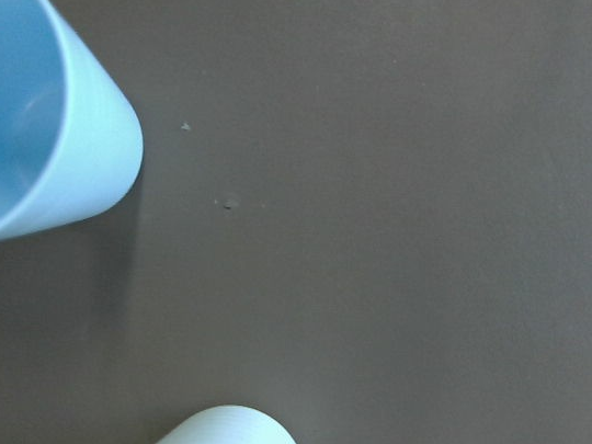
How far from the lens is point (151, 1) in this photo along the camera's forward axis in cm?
20.3

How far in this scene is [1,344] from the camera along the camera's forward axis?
0.661 feet

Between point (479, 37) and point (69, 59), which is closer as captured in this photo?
point (69, 59)

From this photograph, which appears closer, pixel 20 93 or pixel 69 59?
pixel 69 59

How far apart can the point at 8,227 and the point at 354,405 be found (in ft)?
0.458

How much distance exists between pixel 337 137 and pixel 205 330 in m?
0.092

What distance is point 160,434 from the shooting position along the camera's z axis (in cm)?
19.9

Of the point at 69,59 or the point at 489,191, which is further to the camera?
the point at 489,191

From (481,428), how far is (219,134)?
0.154 meters

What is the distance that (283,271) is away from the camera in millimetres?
199

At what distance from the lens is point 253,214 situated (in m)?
0.200

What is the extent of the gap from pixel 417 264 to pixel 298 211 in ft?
0.166

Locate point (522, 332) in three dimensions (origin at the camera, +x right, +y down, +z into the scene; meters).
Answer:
(0.088, 0.043, 0.197)

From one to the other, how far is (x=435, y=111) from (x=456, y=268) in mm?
62

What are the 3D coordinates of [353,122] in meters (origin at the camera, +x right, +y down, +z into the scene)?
(0.023, -0.039, 0.200)

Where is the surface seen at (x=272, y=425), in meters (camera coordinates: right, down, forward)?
(-0.009, 0.078, 0.192)

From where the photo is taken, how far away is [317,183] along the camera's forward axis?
0.656 ft

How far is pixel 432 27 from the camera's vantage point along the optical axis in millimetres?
200

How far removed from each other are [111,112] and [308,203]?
0.080m

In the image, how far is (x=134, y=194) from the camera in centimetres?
20.2

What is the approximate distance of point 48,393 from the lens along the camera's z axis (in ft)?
0.658
